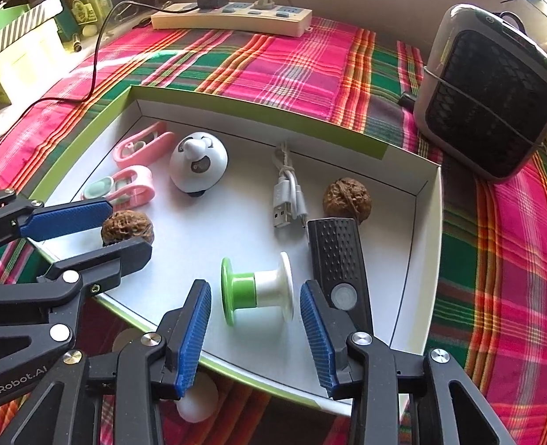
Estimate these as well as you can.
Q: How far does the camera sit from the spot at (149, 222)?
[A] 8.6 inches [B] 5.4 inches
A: [B] 5.4 inches
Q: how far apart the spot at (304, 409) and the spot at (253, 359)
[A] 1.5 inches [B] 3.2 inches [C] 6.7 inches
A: [A] 1.5 inches
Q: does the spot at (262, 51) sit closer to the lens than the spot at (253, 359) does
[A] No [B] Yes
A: [A] No
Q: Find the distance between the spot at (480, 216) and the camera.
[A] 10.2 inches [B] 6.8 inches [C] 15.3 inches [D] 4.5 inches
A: [B] 6.8 inches
